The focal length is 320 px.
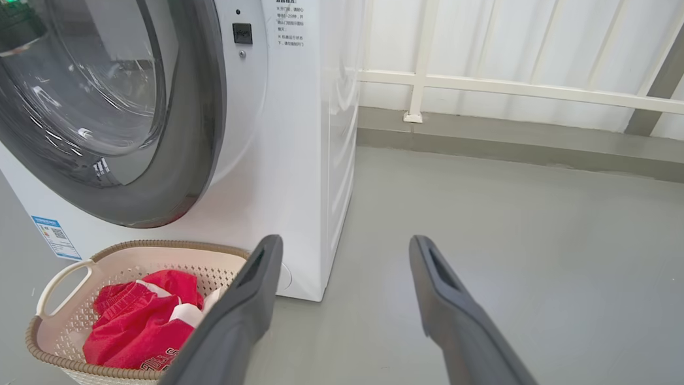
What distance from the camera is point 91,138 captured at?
0.464 metres

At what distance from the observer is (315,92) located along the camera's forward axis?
0.393m

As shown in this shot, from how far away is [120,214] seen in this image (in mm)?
443

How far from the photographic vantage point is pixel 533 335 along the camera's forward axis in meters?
0.583

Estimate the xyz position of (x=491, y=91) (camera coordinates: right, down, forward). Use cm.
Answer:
(55.8, -37.6, 124.1)

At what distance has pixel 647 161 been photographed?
1.125 m

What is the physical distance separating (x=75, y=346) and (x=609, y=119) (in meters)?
1.818

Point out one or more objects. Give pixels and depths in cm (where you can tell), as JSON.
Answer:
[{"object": "dark latch socket", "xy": [243, 32], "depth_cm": 38.8}, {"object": "washing machine", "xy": [303, 154], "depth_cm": 43.8}, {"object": "basket", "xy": [58, 284]}]

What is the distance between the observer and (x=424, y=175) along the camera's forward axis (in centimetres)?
110.9

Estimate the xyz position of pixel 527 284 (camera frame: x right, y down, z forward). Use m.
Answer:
(0.406, 0.202, 0.695)

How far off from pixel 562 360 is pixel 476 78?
1.028 meters

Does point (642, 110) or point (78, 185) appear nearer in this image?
point (78, 185)

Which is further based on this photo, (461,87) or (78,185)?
(461,87)

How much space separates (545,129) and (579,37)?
0.330 metres

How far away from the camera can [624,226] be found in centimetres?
89.3

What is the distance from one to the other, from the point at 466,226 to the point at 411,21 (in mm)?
814

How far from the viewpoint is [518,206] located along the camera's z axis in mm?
959

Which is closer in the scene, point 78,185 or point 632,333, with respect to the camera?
point 78,185
